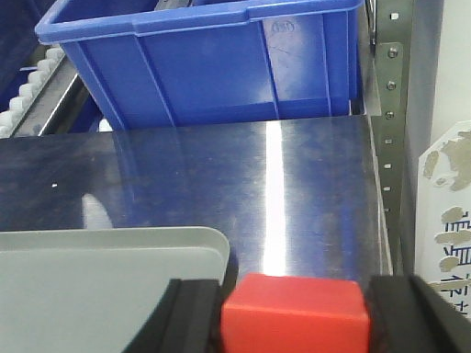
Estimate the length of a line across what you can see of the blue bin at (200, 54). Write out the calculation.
True size: about 31.7 cm
Edge pixels: (67, 54), (356, 54)
Size in the image = 356 - 67 = 289 px
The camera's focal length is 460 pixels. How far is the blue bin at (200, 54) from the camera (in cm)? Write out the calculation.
Depth = focal length * true size / size in the image = 460 * 31.7 / 289 = 50.5 cm
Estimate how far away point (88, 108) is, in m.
0.706
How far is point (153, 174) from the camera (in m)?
0.497
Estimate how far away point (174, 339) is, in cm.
9.0
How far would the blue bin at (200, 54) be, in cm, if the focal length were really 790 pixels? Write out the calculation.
Depth = focal length * true size / size in the image = 790 * 31.7 / 289 = 86.7 cm
